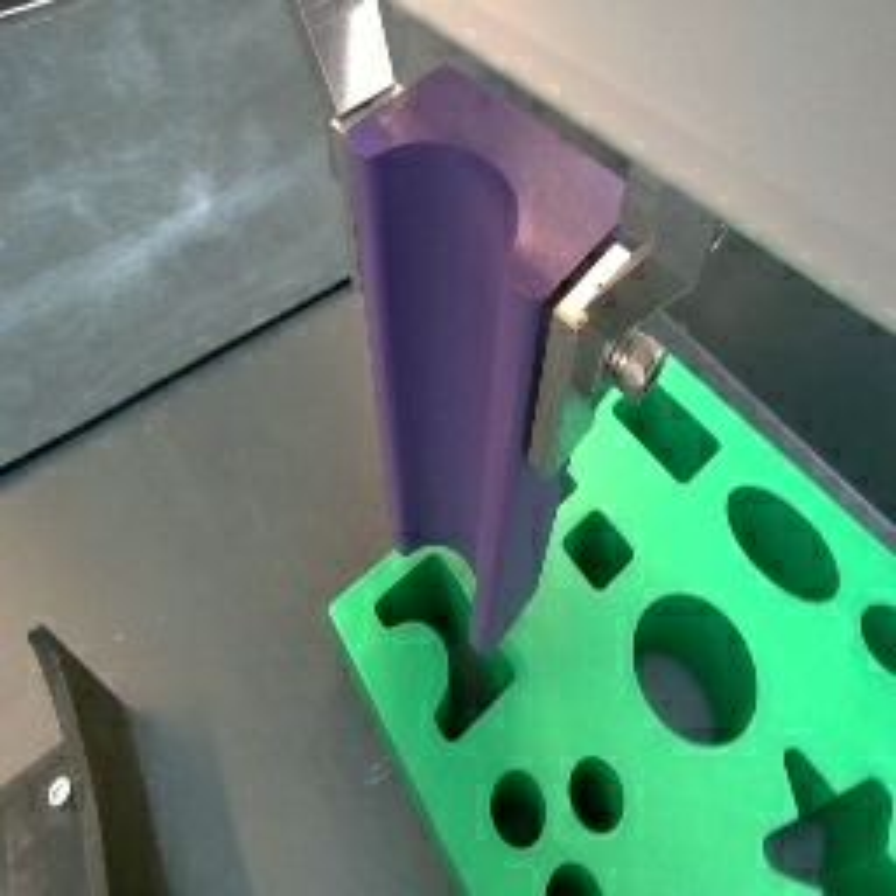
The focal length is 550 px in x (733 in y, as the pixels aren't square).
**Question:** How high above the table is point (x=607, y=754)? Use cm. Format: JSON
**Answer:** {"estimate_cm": 5.0}

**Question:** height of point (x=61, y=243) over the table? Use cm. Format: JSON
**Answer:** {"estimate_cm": 6.7}

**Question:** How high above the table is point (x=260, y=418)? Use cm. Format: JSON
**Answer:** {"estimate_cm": 0.0}

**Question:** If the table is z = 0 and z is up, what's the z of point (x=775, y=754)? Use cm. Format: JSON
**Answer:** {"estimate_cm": 5.0}

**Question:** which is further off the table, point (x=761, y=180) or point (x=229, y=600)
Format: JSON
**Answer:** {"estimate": "point (x=761, y=180)"}

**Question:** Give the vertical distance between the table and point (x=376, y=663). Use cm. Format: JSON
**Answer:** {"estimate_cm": 5.0}

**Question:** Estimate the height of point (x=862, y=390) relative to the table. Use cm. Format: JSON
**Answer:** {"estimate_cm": 4.1}

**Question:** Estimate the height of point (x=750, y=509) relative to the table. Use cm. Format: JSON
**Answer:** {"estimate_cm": 3.6}

